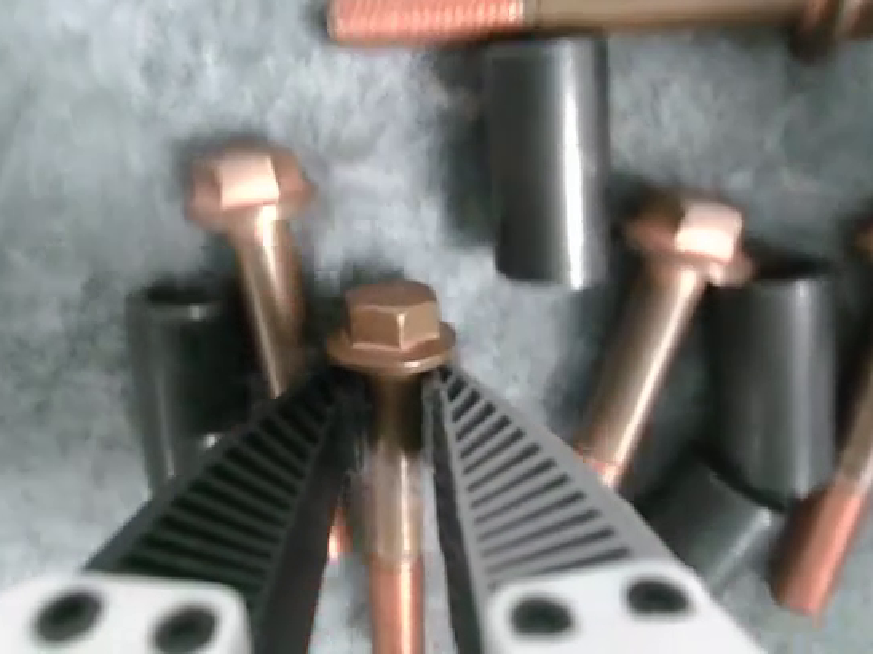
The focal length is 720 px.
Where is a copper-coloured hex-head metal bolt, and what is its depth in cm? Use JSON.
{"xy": [685, 235], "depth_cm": 9.9}
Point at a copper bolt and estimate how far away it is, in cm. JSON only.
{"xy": [395, 338], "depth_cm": 10.5}
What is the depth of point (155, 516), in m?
0.09
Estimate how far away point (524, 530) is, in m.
0.09
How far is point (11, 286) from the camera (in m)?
0.12
